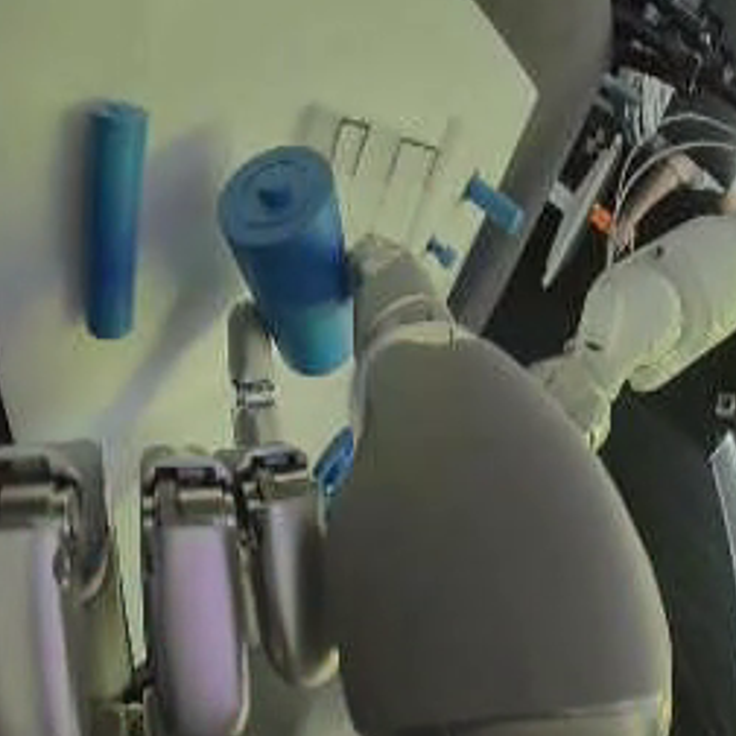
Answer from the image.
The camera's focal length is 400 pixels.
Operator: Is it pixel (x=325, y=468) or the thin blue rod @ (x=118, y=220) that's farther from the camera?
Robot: pixel (x=325, y=468)
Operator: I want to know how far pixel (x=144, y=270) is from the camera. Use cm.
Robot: 11 centimeters
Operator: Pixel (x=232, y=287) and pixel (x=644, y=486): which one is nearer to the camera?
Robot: pixel (x=232, y=287)
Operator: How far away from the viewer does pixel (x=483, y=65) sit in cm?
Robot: 22 centimeters
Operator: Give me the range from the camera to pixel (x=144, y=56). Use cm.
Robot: 8 centimeters
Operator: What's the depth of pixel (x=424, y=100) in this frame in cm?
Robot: 19 centimeters
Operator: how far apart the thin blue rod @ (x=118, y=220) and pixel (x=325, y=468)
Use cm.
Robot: 28 centimeters
